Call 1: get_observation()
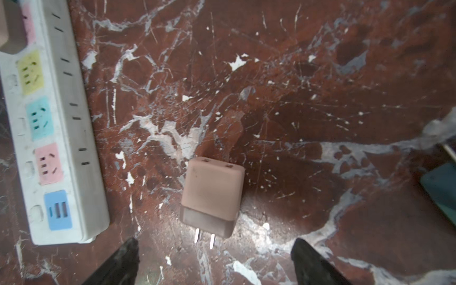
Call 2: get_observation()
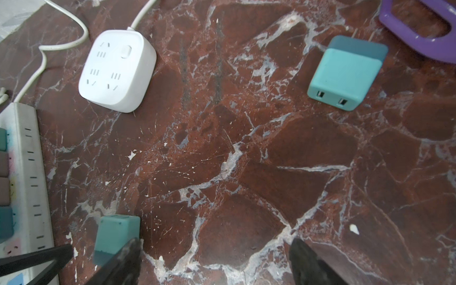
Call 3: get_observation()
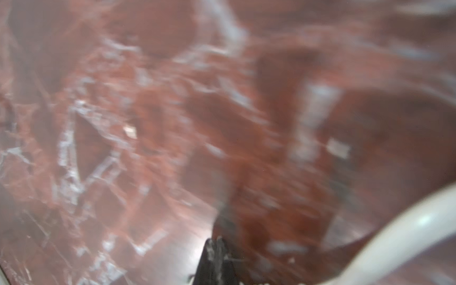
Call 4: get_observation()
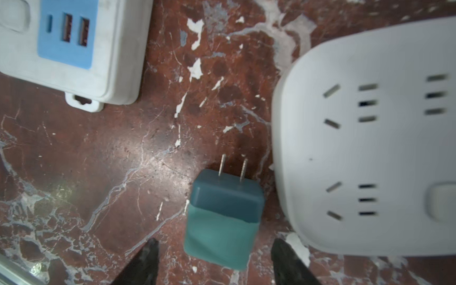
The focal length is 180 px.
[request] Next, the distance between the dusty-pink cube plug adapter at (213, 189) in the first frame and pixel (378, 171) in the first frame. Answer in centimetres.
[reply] 10.7
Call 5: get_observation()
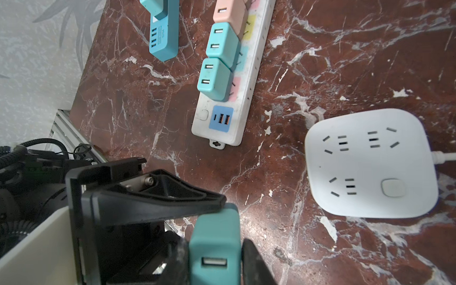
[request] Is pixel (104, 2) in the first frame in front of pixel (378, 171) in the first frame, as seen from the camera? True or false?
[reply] false
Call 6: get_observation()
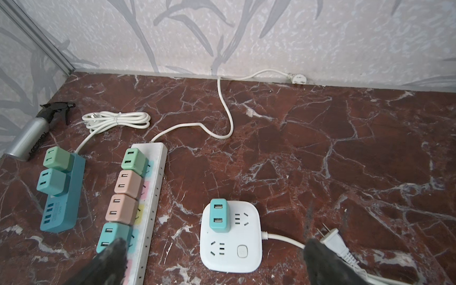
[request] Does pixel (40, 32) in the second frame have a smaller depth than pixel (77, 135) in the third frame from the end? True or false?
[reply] false
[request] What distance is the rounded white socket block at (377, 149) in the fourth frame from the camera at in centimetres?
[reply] 8.6
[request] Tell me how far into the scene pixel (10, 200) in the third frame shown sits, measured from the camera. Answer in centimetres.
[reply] 14.8
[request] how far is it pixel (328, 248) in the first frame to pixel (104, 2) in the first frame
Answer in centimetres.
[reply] 28.2
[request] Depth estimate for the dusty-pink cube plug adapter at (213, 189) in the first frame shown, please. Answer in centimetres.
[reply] 12.0
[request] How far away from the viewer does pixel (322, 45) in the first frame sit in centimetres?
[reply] 12.8
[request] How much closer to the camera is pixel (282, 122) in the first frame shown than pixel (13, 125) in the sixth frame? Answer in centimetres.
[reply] 39.3
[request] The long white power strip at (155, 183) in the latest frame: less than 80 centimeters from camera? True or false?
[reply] true
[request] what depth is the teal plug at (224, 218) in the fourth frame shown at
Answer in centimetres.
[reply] 10.0
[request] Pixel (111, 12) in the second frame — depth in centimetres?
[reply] 29.2
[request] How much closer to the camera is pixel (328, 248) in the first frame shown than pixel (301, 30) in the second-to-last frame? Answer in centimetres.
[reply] 12.7
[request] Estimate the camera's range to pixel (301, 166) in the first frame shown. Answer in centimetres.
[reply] 13.4
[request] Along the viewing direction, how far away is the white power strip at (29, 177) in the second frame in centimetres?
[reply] 23.9
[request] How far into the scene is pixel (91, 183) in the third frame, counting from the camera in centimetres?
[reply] 11.4
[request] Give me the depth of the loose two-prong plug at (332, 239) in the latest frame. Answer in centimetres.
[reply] 28.8
